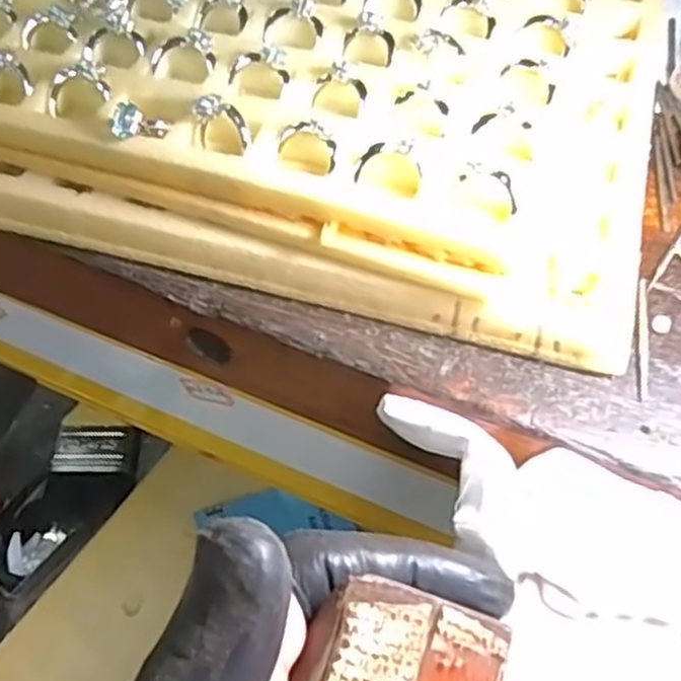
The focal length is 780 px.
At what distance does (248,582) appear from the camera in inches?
5.10

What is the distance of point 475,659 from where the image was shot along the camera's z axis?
181 mm

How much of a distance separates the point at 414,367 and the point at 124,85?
12.4cm

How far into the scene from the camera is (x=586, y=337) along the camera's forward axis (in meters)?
0.22

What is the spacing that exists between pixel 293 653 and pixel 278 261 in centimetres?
10.6

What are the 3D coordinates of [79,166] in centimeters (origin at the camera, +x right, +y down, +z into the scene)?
(-8.0, -5.3, 23.2)

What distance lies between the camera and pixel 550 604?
0.20 meters

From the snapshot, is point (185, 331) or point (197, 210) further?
point (185, 331)

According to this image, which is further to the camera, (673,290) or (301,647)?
(673,290)

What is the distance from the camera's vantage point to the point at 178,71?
258mm

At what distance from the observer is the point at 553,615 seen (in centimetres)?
19.7

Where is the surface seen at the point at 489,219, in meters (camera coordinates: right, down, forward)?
(0.039, -0.032, 0.209)

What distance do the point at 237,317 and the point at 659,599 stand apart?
134mm

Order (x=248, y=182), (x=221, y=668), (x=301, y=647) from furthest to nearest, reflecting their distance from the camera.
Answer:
(x=248, y=182) → (x=301, y=647) → (x=221, y=668)

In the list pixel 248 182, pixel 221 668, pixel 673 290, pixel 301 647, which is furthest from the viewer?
pixel 673 290

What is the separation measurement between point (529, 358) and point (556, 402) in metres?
0.01

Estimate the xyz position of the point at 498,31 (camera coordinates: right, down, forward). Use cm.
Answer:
(5.0, -10.0, 25.3)

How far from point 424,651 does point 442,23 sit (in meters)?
0.19

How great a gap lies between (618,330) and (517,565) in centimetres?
7.1

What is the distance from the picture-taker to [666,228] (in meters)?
0.25

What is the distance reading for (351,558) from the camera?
0.602ft

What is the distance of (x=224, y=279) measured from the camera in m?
0.23

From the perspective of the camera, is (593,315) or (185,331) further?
(185,331)
